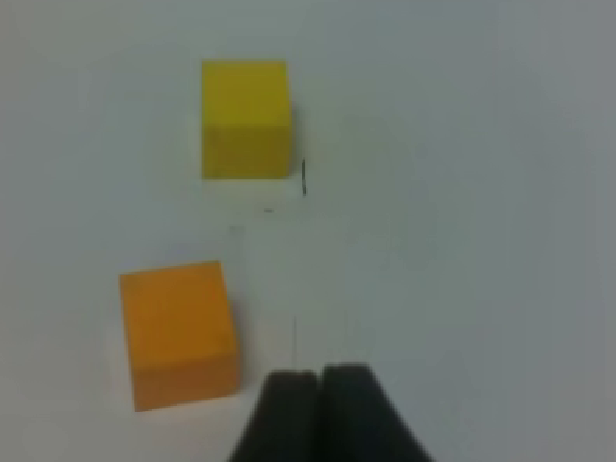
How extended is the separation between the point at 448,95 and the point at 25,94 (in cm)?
21.5

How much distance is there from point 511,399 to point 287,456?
1.043ft

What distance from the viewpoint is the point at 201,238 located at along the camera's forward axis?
426 mm

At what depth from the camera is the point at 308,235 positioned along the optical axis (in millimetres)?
433

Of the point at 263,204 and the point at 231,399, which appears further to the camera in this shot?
the point at 263,204

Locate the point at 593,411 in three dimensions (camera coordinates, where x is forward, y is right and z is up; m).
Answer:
(0.398, 0.116, -0.073)

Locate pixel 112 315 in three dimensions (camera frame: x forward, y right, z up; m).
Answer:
(0.399, -0.082, -0.035)

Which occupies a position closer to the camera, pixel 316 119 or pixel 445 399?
pixel 445 399

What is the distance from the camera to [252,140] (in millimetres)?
427

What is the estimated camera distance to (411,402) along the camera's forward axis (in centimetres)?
39.1

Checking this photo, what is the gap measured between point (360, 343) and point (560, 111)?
180mm

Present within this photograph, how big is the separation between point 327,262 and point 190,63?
138 millimetres

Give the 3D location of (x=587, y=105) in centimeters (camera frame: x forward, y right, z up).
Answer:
(50.0, 14.6, 6.6)

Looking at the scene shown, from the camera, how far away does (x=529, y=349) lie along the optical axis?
412 mm

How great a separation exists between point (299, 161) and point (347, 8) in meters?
0.115

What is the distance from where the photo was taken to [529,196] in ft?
1.508

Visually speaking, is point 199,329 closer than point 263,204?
Yes

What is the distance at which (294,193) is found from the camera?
44.6cm

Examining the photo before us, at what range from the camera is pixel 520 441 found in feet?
1.268

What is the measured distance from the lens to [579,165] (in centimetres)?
47.5

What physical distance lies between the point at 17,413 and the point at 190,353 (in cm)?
7.4
